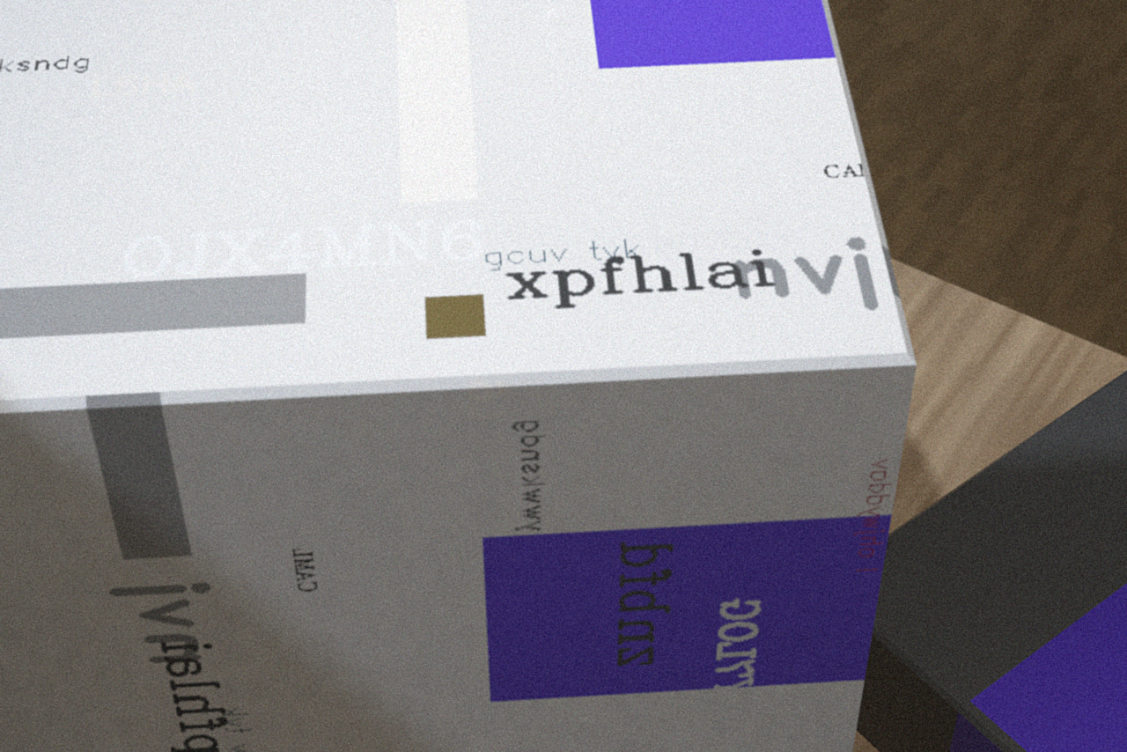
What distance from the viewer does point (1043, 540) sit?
0.352 m

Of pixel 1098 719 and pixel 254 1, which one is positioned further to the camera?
pixel 1098 719

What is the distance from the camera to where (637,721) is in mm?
230

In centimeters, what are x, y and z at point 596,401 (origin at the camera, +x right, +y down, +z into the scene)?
(0.3, 0.2, 19.3)

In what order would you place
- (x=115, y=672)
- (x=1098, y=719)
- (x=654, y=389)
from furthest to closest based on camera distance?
1. (x=1098, y=719)
2. (x=115, y=672)
3. (x=654, y=389)

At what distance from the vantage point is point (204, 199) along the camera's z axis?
206mm

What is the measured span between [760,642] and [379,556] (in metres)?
0.041

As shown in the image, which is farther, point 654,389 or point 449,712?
point 449,712

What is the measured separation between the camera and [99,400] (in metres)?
0.189

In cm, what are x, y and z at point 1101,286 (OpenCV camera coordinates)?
(42.1, -7.0, 172.1)

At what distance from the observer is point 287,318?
0.196 metres

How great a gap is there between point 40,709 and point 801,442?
82mm

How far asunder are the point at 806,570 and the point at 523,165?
48 mm

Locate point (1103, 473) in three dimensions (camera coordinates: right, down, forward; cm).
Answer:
(8.9, 1.6, 36.2)

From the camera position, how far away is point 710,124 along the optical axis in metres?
0.213

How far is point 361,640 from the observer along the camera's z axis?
0.216 meters

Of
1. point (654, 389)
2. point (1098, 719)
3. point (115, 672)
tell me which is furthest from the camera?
point (1098, 719)

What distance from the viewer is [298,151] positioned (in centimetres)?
21.1

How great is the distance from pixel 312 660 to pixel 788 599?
0.048 metres

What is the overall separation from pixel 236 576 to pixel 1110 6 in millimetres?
1865

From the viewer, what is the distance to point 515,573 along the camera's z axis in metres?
0.210

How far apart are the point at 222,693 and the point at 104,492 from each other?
0.107 ft

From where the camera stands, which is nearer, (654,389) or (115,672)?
(654,389)
